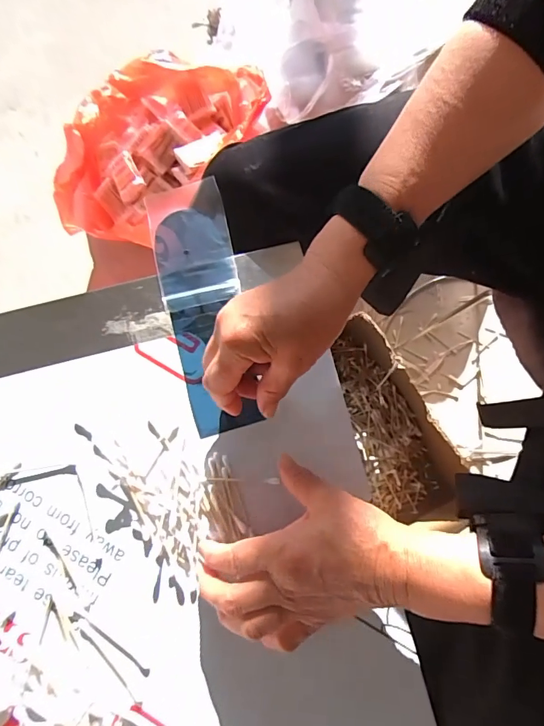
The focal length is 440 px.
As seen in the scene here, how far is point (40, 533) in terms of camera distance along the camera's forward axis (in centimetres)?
34.9

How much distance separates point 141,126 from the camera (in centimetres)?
79.8

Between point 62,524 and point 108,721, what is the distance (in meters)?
0.145

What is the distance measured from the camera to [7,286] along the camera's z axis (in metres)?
0.875

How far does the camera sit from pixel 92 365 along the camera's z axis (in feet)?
1.218

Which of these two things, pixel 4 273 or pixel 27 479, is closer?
pixel 27 479

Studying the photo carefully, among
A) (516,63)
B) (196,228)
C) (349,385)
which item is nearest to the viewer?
(516,63)

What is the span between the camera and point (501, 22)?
0.742ft

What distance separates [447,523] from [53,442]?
57.6 cm

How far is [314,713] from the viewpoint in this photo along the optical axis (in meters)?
0.339

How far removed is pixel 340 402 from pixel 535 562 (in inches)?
6.89

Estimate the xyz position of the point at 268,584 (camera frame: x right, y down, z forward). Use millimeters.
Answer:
(-2, 148, 292)

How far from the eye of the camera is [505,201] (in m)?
0.326

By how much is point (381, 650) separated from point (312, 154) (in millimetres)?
416

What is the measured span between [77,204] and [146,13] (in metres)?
0.517

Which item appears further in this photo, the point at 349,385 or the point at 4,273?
the point at 4,273

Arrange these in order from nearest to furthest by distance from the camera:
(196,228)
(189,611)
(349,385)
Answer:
1. (189,611)
2. (196,228)
3. (349,385)

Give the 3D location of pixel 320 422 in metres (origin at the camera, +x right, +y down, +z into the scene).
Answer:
(0.042, 0.050, 0.372)

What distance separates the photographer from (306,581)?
28.3cm

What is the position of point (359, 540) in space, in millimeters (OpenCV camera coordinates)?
(56, 114, 282)

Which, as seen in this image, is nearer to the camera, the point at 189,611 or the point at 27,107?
the point at 189,611

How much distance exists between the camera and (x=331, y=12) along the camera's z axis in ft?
2.320

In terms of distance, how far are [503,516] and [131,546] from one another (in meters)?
0.274
